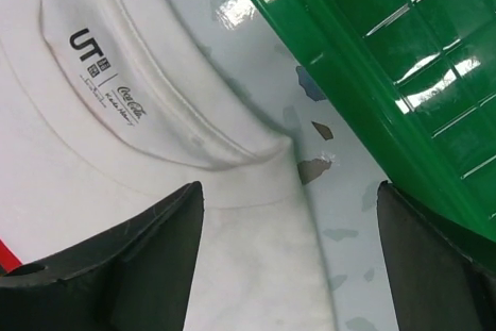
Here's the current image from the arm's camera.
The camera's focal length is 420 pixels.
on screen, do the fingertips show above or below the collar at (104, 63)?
below

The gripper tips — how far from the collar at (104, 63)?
0.117 m

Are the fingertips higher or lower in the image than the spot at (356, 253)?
higher

